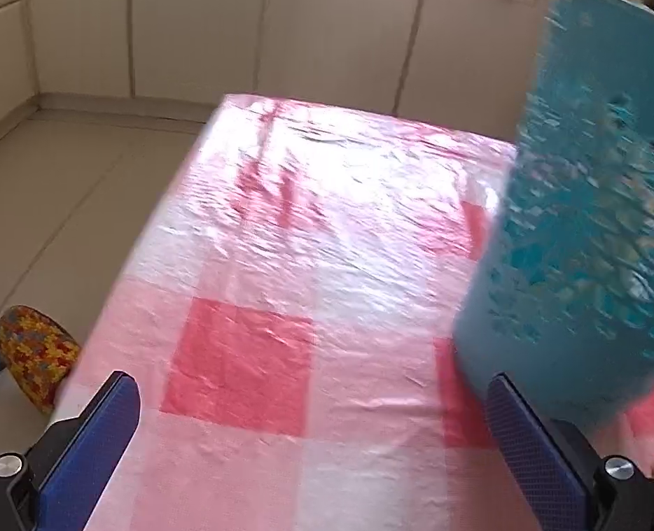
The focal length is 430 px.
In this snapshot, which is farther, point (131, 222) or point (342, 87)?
point (342, 87)

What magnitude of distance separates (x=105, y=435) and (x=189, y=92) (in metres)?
1.154

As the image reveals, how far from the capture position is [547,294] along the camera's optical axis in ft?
0.413

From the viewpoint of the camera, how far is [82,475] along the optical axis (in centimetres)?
7.2

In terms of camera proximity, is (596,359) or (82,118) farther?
(82,118)

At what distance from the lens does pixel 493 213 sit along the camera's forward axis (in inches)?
10.85

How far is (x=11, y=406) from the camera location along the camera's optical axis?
510 mm

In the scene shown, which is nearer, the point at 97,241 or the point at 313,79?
the point at 97,241

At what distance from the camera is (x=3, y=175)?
2.878 ft

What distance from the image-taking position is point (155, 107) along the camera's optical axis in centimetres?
110.3

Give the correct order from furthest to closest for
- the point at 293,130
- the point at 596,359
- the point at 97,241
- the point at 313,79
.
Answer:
the point at 313,79
the point at 97,241
the point at 293,130
the point at 596,359

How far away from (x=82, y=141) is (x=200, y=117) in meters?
0.347

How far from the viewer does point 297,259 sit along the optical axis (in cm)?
20.8

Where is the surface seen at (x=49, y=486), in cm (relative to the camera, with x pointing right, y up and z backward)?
(-5.1, -4.2, -6.0)

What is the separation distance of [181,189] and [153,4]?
97.9 centimetres

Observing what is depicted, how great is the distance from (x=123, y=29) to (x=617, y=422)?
125.3 centimetres

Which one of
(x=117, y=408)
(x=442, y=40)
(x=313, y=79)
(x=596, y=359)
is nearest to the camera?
(x=117, y=408)

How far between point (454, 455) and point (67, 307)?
724mm

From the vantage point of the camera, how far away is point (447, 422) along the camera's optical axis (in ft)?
0.521

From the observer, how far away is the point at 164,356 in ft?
0.509

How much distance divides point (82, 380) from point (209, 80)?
107.3 cm

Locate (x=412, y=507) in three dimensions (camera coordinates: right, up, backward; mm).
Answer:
(30, -85, -132)

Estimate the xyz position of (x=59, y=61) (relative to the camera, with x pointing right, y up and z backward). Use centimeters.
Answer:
(-79.1, 60.6, -99.2)
